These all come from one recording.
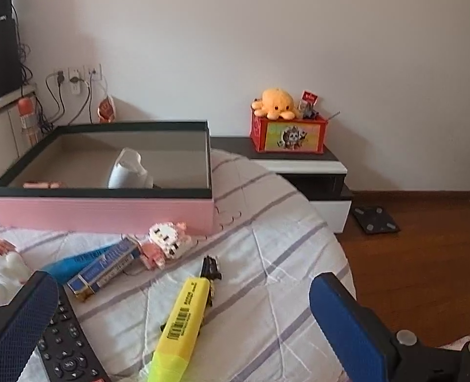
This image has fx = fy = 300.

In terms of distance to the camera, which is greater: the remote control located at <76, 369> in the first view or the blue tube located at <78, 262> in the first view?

The blue tube.

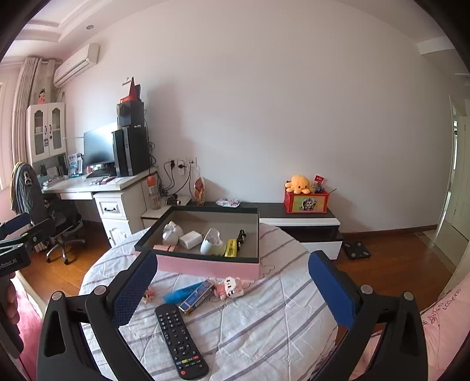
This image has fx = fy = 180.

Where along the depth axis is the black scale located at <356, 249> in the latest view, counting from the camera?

1.382 m.

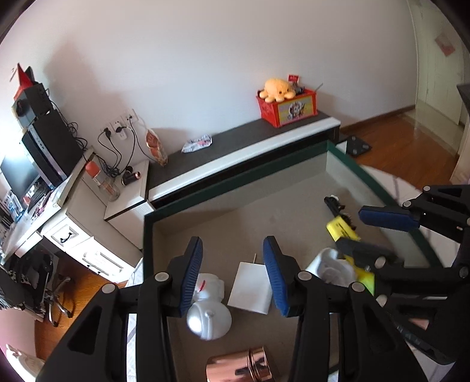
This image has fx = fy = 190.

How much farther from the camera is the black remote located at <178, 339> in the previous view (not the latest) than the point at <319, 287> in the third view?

0.143 m.

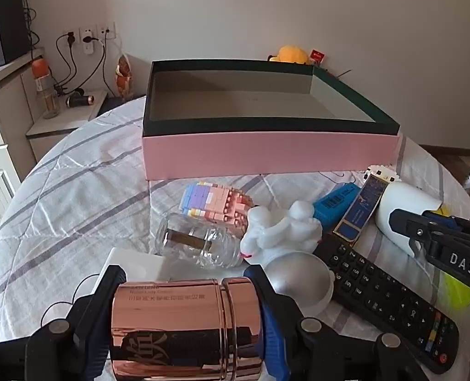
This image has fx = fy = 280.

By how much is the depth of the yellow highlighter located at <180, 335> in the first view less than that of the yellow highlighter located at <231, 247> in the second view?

0.219 m.

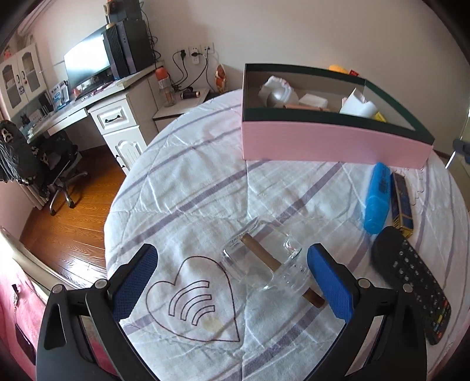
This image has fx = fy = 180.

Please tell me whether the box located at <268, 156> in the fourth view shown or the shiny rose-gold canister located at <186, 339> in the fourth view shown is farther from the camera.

The box.

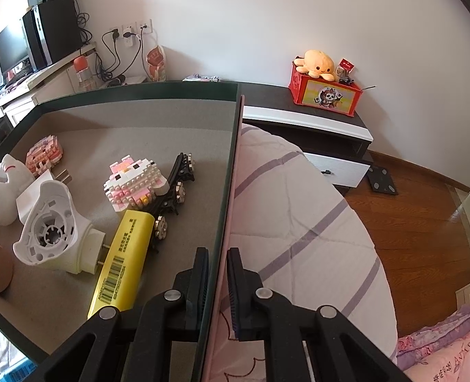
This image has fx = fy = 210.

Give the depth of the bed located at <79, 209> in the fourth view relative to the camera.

0.212 m.

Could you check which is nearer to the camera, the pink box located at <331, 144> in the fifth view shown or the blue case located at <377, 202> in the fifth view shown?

The blue case.

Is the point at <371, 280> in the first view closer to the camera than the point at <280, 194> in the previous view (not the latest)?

No.

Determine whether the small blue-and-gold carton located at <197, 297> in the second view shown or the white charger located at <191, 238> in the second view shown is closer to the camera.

The small blue-and-gold carton.

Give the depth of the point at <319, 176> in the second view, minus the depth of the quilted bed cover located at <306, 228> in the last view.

1.249 m.

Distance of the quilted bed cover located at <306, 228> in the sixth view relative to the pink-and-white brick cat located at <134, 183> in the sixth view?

0.128 m.

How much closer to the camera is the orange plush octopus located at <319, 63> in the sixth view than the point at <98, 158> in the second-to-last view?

0.808 m.

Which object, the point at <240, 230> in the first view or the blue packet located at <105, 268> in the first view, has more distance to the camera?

The point at <240, 230> in the first view.

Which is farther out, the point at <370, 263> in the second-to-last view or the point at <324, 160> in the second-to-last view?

The point at <324, 160> in the second-to-last view.

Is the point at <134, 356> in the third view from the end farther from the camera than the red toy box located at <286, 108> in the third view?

No.

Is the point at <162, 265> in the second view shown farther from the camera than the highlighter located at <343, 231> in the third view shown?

Yes.

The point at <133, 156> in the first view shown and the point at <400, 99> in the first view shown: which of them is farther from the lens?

The point at <400, 99> in the first view shown.

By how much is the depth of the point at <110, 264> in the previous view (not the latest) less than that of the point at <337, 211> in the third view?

0.081 m.

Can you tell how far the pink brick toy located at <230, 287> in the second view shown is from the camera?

0.306 m.

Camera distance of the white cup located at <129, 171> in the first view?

0.347 m.

